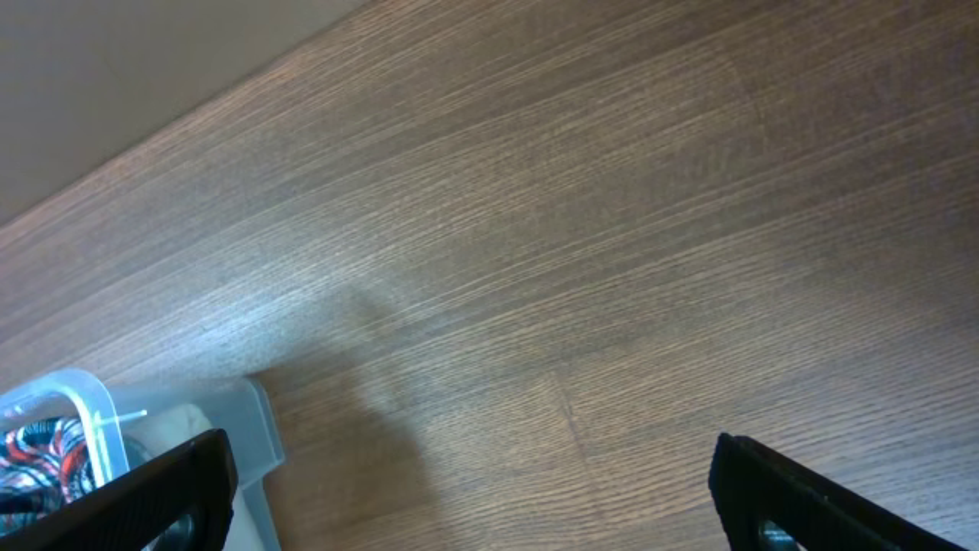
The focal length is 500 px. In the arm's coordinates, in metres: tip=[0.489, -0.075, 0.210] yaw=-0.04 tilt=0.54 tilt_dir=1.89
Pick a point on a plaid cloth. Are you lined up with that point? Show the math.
Plaid cloth: at (46, 467)
Where the gripper would land: (559, 356)
Offset right in the picture ≈ -0.250 m
Offset up in the picture ≈ -0.052 m
Picture right, in the arm's axes = (cos(yaw), sin(yaw)) = (cos(-0.04), sin(-0.04)) = (0.999, -0.040)
Picture up, in the arm's axes = (-sin(yaw), cos(yaw)) = (0.040, 0.999)
Move = offset right × picture right + offset up × picture up = -0.250 × (0.999, -0.040) + (-0.052) × (0.040, 0.999) = (-0.252, -0.042) m
Goal = tip + move = (0.489, -0.075) + (-0.252, -0.042) = (0.237, -0.117) m
Distance to move = √((-0.252)² + (-0.042)²) = 0.255 m
Lined up (within 0.02 m)? 0.255 ≥ 0.02, so no
